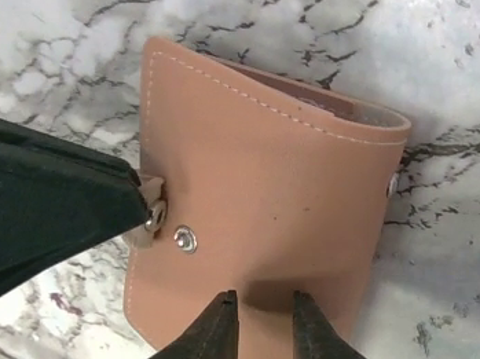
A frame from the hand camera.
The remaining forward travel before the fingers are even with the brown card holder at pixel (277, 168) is 1.5 centimetres.
